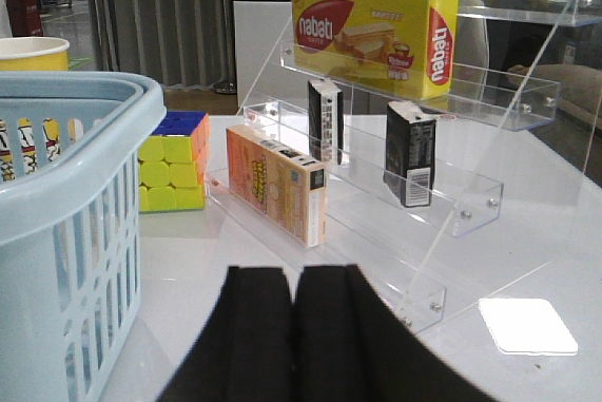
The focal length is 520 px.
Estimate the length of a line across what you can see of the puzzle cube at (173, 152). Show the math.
Real span ≈ 11.7 cm
Endpoints: (173, 111), (173, 209)
Span in the image = 209 − 111 = 98 px
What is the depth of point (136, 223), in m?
0.376
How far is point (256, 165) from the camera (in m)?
0.542
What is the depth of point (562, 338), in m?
0.390
